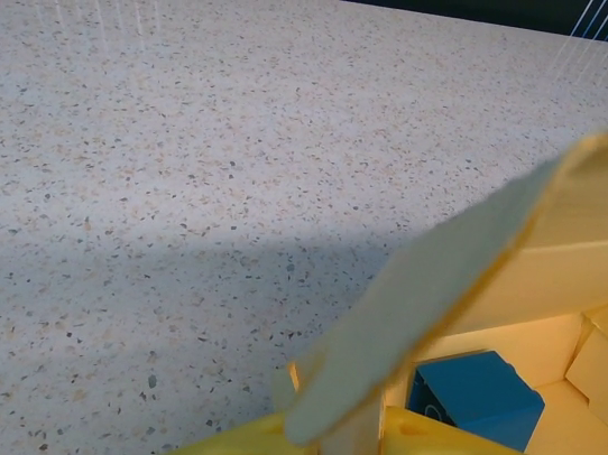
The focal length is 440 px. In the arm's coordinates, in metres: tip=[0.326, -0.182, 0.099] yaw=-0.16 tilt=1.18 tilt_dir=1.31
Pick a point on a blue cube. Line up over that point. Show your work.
Blue cube: at (473, 397)
Going straight down, the gripper lands at: (344, 428)
Offset right in the picture ≈ 0.061 m
Offset up in the picture ≈ 0.034 m
Picture right, in the arm's axes = (cos(yaw), sin(yaw)) = (cos(-0.16), sin(-0.16)) = (0.987, -0.159)
Picture up, in the arm's axes = (-sin(yaw), cos(yaw)) = (0.159, 0.987)
Move = offset right × picture right + offset up × picture up = 0.061 × (0.987, -0.159) + 0.034 × (0.159, 0.987) = (0.066, 0.024) m
Goal = tip + move = (0.326, -0.182) + (0.066, 0.024) = (0.392, -0.158) m
Length of the move = √(0.066² + 0.024²) = 0.070 m
Lined up already (within 0.02 m)? 0.070 ≥ 0.02, so no
